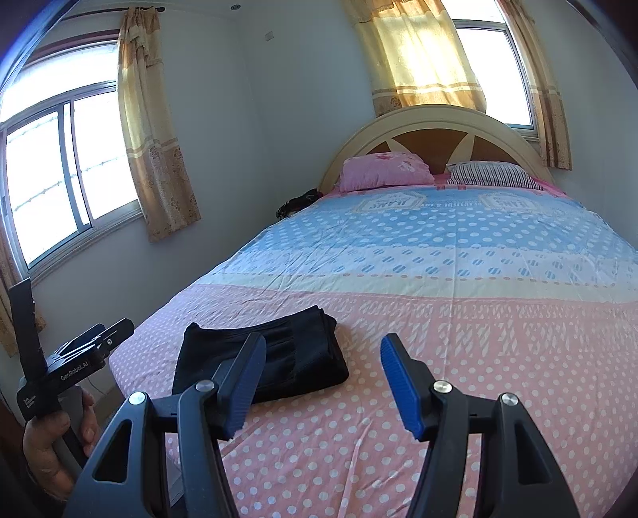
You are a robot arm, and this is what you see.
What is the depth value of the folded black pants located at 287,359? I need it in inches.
I'd estimate 13.3 in.
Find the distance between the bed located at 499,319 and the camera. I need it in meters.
Its depth is about 0.324 m.
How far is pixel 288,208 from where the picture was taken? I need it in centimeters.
The camera is 182.0 cm from pixel 288,208.
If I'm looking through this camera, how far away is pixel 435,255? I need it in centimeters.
It's about 56.1 cm away.
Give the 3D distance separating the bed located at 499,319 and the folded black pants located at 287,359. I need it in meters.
Best guess: 0.347 m.
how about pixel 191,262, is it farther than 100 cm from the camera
Yep.
